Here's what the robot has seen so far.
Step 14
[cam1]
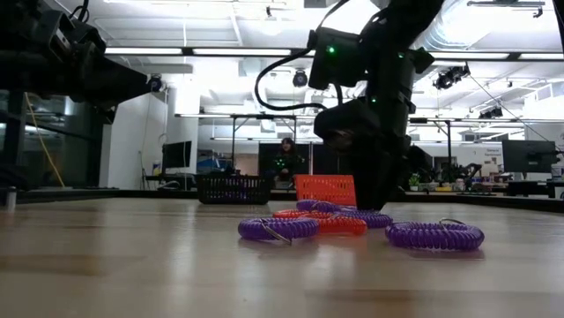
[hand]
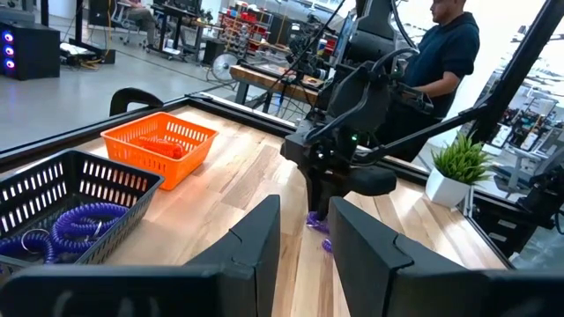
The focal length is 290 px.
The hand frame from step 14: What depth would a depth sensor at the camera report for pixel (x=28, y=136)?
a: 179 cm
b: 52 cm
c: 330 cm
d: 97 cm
a
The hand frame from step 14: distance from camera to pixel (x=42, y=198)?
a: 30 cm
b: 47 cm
a
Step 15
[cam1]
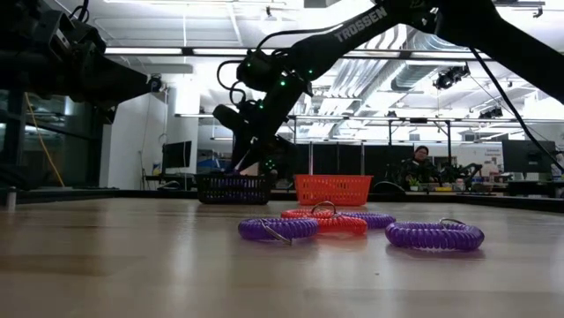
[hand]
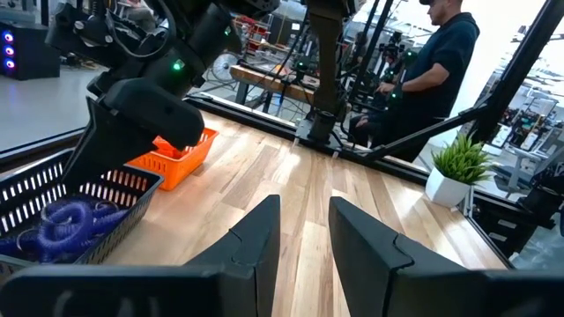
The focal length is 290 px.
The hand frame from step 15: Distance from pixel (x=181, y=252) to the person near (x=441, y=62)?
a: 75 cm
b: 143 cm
b
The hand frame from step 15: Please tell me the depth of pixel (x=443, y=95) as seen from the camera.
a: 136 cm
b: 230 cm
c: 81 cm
a
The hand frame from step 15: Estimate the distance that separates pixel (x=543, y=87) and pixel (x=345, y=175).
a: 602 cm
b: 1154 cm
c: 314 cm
c
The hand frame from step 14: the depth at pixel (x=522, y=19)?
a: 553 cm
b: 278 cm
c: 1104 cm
b
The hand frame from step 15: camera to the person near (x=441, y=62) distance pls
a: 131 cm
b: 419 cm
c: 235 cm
a
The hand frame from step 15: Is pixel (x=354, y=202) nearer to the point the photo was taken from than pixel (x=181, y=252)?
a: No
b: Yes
a
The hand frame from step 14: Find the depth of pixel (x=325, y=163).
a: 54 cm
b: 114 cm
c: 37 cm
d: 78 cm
c
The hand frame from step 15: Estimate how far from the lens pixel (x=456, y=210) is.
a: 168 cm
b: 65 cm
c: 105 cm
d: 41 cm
b
